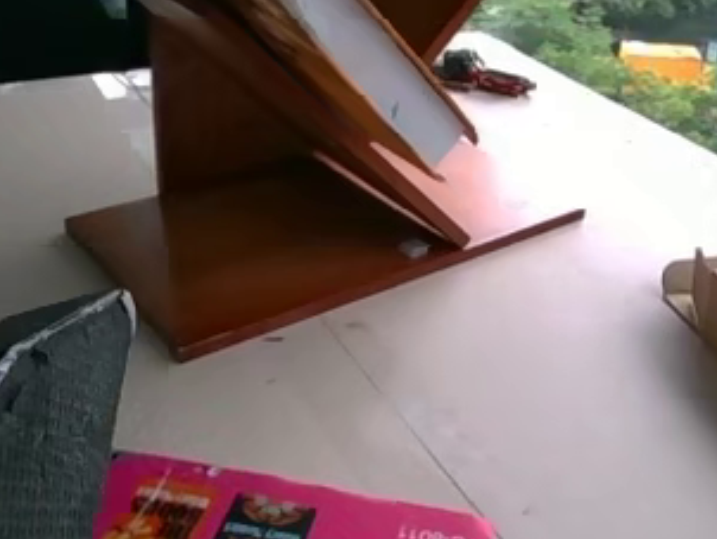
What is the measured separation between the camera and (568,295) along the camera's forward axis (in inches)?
20.28

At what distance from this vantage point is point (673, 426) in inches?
16.52

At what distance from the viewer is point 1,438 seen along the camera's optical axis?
74mm

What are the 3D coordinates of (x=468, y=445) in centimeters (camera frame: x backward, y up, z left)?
(-40.6, -7.5, -4.7)

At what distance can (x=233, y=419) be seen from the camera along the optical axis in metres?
0.419

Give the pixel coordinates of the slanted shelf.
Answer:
[328,248]

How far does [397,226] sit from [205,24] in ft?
0.594

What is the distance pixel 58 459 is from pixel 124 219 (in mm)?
489

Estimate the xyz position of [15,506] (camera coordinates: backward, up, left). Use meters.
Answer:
(-0.074, -0.018, 0.027)

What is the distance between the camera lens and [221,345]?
1.522 feet

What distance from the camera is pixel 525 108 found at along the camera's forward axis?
776 millimetres

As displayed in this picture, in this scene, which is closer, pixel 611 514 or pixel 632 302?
pixel 611 514

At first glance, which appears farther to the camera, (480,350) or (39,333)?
(480,350)

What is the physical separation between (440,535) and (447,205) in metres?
0.293

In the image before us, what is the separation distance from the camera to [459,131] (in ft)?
1.613

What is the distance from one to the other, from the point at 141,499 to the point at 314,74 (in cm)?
21.1

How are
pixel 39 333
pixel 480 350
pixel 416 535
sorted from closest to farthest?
1. pixel 39 333
2. pixel 416 535
3. pixel 480 350

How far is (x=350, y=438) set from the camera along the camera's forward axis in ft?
1.344
